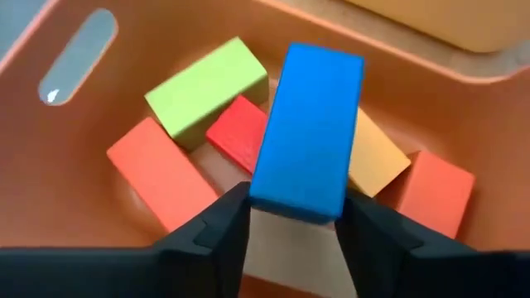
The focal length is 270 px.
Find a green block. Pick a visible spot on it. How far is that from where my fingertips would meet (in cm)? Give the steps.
Where the fingertips would meet: pixel (292, 198), depth ≈ 11.0 cm
Green block: pixel (188, 100), depth ≈ 13.8 cm
Ahead = object depth − fingertip depth = 13.8 − 11.0 = 2.8 cm
Right of the fingertips ≈ -5.1 cm
Down from the fingertips ≈ -4.5 cm
Straight-line distance = √(ahead² + right² + down²) = √(2.8² + (-5.1)² + (-4.5)²) = 7.4 cm
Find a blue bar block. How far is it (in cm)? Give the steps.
Position in the image: (301, 174)
Opposite edges: (268, 123), (351, 143)
Apparent size = √((351 − 268)² + (143 − 123)²) = 85 px
Real size ≈ 2.9 cm
Distance from the camera = focal length × real size ÷ apparent size = 270 × 2.9 ÷ 85 = 9.2 cm
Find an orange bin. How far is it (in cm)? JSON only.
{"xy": [451, 114], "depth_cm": 13.8}
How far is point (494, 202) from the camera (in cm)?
12.2
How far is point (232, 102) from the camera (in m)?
0.143
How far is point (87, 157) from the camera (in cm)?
12.7
